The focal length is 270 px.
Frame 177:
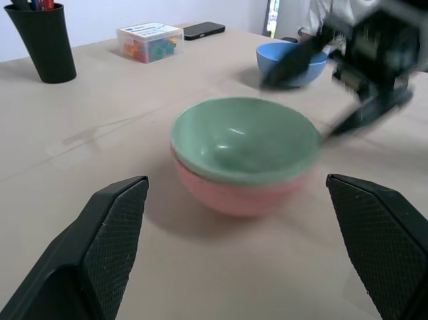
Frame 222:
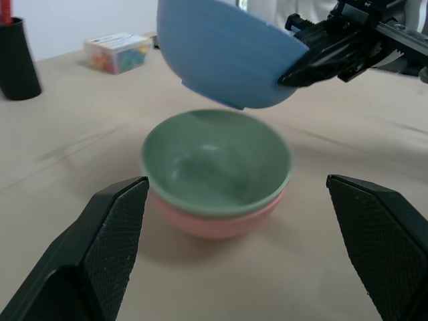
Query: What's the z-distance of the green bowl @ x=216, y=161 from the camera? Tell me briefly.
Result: 0.301 m, roughly.
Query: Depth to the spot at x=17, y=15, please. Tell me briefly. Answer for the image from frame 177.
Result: Approximately 0.416 m.
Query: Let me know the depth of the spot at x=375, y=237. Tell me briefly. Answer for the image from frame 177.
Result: I'd say 0.074 m.
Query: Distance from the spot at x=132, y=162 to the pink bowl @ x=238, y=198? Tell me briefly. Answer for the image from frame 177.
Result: roughly 0.161 m
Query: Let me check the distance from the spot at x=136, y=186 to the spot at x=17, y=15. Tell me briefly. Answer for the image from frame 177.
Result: Best guess: 0.497 m.
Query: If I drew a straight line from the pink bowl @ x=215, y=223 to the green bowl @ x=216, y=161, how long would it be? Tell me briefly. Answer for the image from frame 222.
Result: Estimated: 0.108 m.
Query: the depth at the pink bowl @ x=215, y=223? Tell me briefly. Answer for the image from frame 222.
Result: About 0.204 m.
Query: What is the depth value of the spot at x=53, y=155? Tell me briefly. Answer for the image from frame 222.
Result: Roughly 0.345 m.
